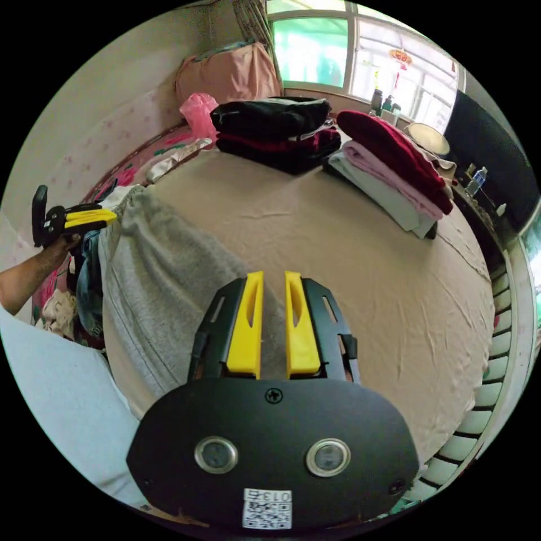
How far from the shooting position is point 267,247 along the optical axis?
1.064 feet

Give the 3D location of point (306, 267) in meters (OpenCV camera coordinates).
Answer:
(0.067, -0.014, 0.303)

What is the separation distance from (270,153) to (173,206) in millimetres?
339

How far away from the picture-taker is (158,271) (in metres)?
0.279

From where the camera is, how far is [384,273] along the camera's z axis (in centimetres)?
29.1

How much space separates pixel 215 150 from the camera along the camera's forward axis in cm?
52.5

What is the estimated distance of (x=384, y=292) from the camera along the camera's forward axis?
275mm

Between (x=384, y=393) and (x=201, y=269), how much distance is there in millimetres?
425

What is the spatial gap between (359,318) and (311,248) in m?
0.169

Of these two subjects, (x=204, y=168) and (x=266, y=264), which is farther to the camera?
(x=204, y=168)

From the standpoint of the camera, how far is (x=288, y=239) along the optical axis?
0.330 metres

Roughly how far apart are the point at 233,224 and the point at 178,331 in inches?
10.11

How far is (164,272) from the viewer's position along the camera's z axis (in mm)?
280

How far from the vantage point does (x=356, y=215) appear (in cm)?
35.6

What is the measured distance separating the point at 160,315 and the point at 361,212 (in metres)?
0.522

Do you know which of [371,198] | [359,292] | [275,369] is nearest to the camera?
[275,369]

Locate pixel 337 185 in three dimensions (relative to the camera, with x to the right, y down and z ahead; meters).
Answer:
(0.197, -0.268, 0.405)

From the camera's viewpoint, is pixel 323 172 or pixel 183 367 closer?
pixel 183 367

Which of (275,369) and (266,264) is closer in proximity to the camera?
(275,369)

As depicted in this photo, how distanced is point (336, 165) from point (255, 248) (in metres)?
0.350

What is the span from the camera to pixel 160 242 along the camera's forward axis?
31.3 cm

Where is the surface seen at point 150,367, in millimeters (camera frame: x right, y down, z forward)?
(-229, 173, 213)

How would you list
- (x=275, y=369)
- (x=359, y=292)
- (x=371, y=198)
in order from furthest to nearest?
(x=371, y=198), (x=359, y=292), (x=275, y=369)
